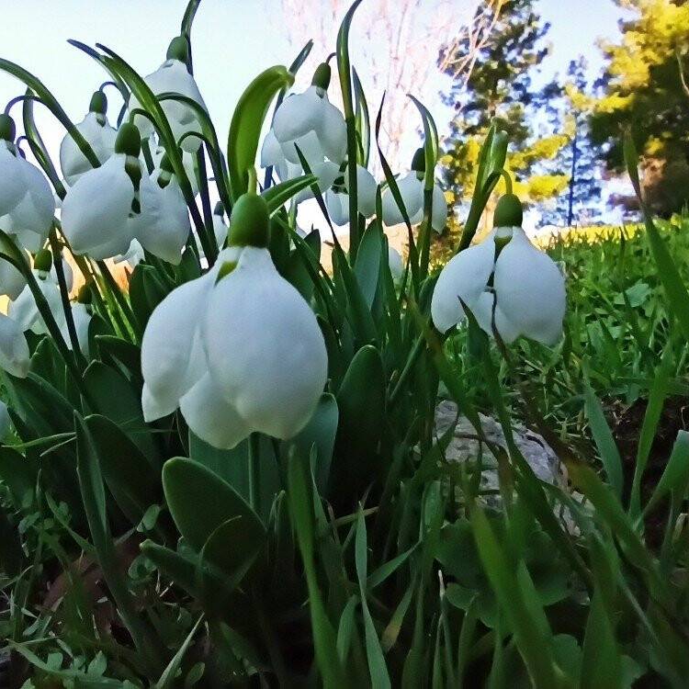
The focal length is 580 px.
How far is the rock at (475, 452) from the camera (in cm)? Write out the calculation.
Endpoints: (437, 406), (566, 487)
True span ≈ 6.2 cm
Apparent span = √((566 − 437)² + (487 − 406)²) = 152 px
Distance = focal length × true span / apparent span = 580 × 6.2 / 152 = 23.7 cm
